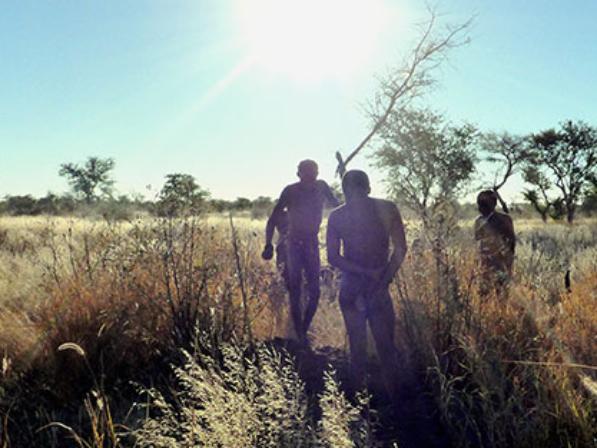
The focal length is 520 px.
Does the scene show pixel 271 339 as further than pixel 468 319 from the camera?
Yes

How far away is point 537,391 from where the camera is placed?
122 inches

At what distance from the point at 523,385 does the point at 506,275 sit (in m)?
1.69

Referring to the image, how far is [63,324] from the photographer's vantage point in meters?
4.73

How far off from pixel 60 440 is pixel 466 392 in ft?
9.19

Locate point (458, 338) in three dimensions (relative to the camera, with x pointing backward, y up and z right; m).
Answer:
(-3.89, -0.90, 1.26)

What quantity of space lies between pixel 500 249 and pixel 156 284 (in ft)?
12.2

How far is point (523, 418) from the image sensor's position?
303 centimetres

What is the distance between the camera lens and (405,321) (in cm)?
480

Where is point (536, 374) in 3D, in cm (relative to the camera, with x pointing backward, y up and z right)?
(-318, -98, 156)

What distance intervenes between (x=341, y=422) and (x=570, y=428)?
1.49 metres

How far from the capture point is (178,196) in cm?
572

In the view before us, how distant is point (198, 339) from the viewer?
4.15 meters

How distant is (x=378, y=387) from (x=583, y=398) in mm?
1613

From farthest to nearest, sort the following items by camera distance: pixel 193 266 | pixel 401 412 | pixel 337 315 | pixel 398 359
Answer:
pixel 337 315
pixel 193 266
pixel 398 359
pixel 401 412

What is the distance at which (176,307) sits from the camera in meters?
4.87

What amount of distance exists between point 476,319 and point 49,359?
138 inches

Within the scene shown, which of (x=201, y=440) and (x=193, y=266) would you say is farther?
(x=193, y=266)

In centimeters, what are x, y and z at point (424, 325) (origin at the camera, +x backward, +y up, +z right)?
(-453, -92, 114)

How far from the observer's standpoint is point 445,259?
15.5 feet

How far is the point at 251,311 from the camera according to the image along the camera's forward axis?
5.53 metres

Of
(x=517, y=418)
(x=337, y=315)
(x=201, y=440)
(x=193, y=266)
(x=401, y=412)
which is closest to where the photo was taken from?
(x=201, y=440)

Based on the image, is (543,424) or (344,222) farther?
(344,222)
